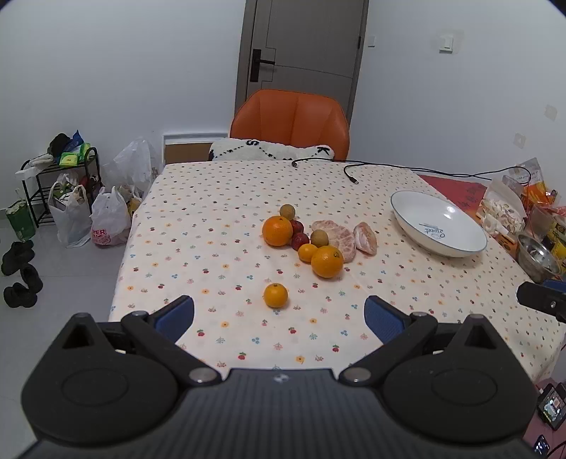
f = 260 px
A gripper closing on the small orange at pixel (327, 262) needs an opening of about 38 mm.
